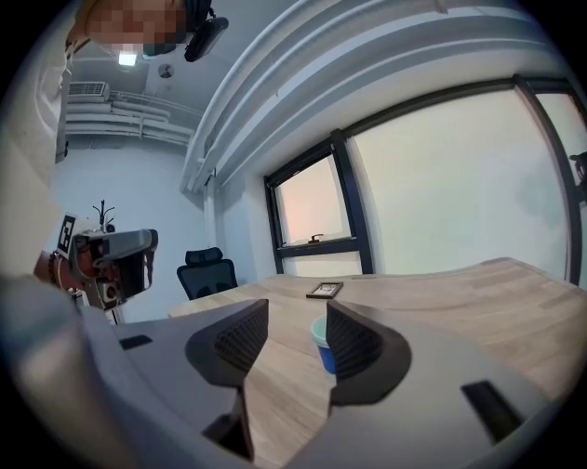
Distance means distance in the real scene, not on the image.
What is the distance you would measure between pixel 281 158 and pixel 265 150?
18.0 centimetres

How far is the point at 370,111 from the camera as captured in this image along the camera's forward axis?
0.74m

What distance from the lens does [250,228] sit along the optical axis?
1.34 m

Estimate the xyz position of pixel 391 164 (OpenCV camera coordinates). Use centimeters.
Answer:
(68.6, -48.6, 80.4)

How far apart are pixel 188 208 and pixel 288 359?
7.723ft

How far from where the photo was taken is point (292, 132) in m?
0.93

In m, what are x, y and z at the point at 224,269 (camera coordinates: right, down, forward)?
(-0.663, 0.344, 1.262)

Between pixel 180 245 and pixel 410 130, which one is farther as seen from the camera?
pixel 180 245

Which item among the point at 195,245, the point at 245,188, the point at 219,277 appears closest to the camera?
the point at 219,277

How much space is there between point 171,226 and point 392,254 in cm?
255.4

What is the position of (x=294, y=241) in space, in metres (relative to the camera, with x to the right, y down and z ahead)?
(0.009, 0.067, 1.453)

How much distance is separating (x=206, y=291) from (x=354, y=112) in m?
1.80

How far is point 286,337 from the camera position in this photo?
306 mm

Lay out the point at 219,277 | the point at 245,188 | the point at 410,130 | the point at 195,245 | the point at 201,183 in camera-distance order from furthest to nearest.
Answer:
the point at 195,245, the point at 201,183, the point at 245,188, the point at 219,277, the point at 410,130

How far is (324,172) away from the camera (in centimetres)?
115.0

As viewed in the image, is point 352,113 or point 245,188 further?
point 245,188

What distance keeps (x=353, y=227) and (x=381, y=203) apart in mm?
262

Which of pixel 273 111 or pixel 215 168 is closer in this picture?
pixel 273 111

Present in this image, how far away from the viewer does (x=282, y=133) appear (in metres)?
1.00

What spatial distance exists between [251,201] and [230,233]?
1.935 ft

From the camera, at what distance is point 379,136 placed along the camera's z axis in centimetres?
82.5

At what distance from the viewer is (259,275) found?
1319 mm

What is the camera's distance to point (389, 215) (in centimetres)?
85.4
